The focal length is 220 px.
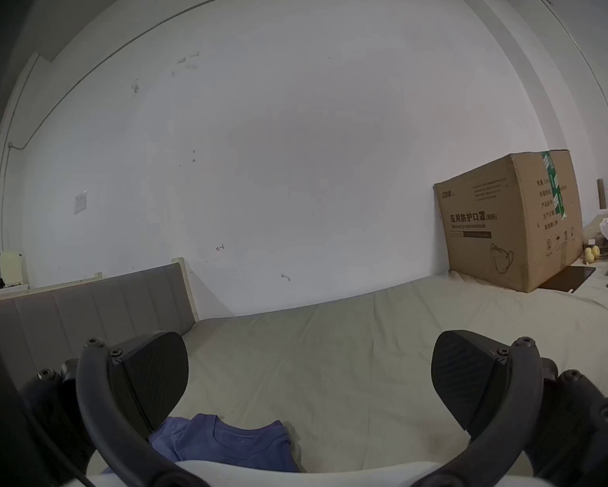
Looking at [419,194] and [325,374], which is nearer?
[325,374]

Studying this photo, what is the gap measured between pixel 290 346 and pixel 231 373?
22.2cm

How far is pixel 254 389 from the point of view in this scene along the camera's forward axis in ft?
1.635

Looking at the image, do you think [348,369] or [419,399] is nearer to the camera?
[419,399]

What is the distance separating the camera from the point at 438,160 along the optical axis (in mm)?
1082

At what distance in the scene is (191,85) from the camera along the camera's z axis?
3.744 ft

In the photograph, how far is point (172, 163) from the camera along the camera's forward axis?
3.865 feet

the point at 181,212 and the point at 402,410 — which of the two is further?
the point at 181,212

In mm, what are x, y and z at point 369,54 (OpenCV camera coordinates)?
(428, -1233, 1055)

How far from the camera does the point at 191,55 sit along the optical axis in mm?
1128

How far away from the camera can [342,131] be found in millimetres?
1111

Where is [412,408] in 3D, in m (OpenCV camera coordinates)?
(0.203, 0.326, 0.321)

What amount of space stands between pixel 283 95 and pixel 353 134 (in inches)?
19.00

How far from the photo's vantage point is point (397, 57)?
1040 mm

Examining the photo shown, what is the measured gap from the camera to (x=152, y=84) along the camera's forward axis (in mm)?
1158

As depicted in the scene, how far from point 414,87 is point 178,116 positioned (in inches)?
61.13

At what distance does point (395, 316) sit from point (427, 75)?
1487 millimetres

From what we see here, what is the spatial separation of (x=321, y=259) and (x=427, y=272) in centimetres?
61.1

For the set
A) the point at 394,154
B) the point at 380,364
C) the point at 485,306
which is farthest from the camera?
the point at 394,154

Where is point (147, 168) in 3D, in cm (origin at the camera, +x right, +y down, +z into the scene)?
(-105.5, -47.9, 119.1)

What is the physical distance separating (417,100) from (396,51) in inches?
17.16

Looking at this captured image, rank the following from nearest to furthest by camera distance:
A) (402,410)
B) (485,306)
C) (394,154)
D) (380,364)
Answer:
(402,410) < (380,364) < (485,306) < (394,154)

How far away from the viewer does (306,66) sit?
109.4cm
